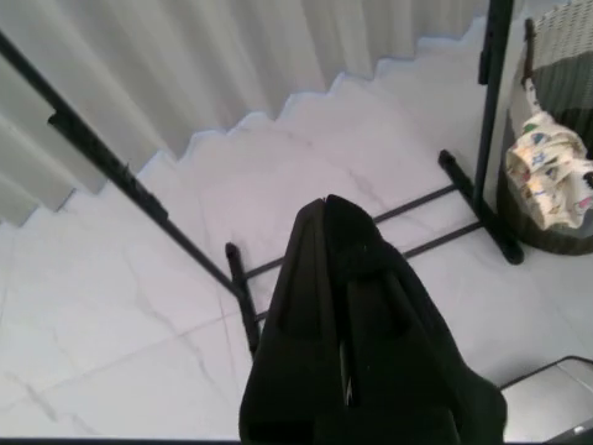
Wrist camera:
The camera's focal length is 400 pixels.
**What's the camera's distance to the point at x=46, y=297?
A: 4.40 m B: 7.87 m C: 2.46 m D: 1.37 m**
D

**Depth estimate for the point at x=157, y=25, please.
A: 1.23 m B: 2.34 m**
A

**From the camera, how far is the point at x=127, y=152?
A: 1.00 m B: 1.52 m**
B

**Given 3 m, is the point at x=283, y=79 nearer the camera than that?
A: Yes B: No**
A

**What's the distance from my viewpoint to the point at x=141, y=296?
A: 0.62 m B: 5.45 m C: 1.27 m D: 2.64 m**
C

